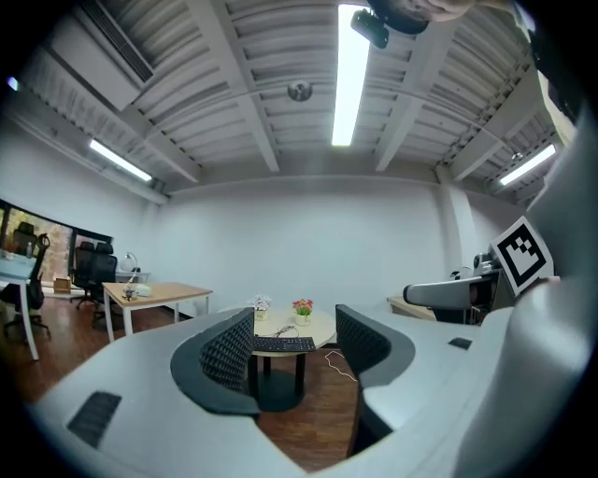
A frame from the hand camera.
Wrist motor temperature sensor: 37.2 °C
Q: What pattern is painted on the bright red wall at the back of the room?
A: The back wall isn't red; it is plain white.
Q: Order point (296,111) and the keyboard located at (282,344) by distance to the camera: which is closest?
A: The keyboard located at (282,344).
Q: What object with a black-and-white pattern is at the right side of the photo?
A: A square fiducial marker
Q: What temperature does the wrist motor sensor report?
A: The wrist motor sensor reports 37.2 °C.
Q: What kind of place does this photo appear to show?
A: An office or workspace
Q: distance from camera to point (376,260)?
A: ~1.87 m.
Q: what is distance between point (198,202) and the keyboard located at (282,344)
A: ~2.93 m.
